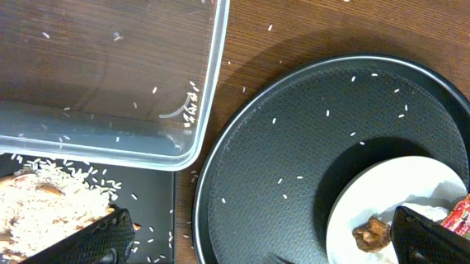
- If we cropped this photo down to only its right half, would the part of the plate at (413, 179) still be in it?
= yes
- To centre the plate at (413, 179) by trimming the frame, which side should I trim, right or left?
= left
